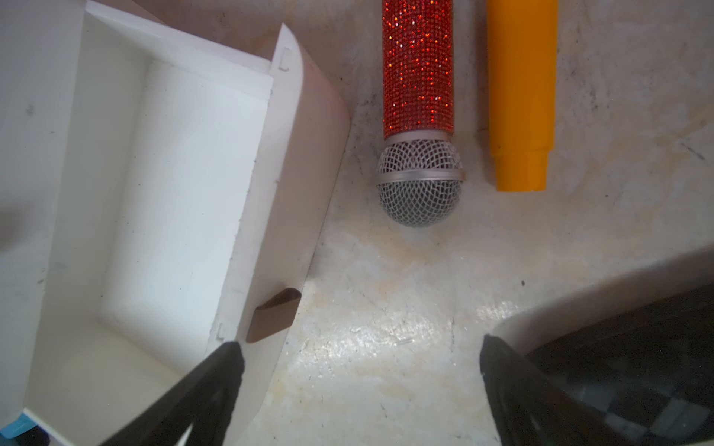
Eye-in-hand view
> Question for the scene: gripper goes 1.4 in ahead in its facing direction — is the red glitter microphone seen at x=419, y=77 still beyond it?
(A) No
(B) Yes
B
> Would the gripper have to move left or right to meet the red glitter microphone seen at x=419, y=77?
(A) left
(B) right
B
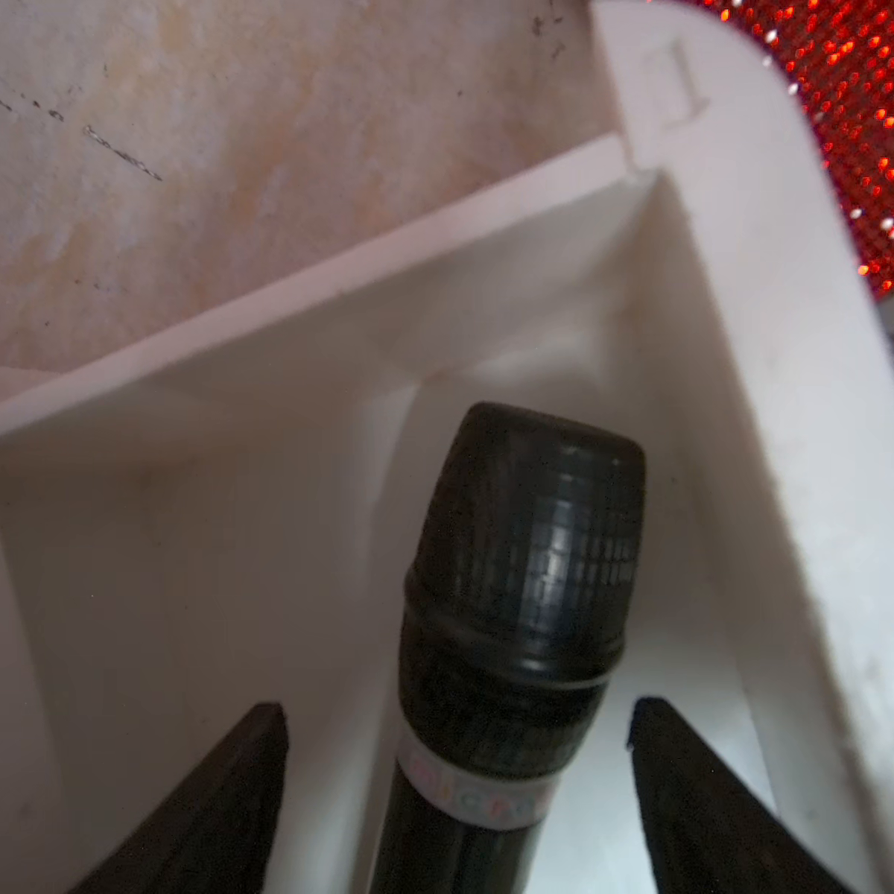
> Would the gripper have to move left or right to meet the pulled-out white drawer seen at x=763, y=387?
(A) left
(B) right
B
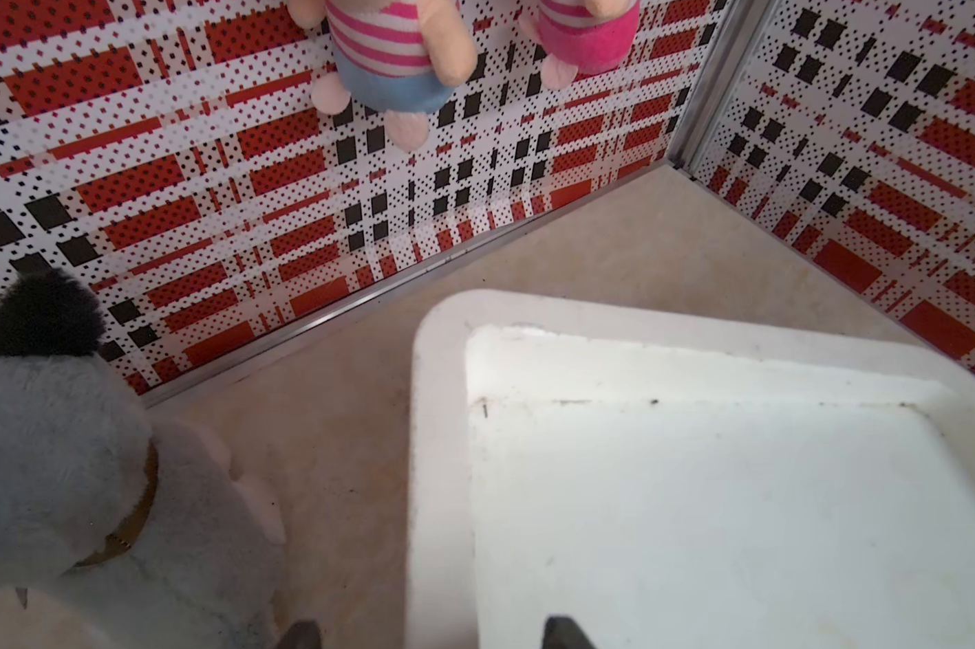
> Would the gripper have to move left or right to meet the grey plush toy?
(A) left
(B) right
A
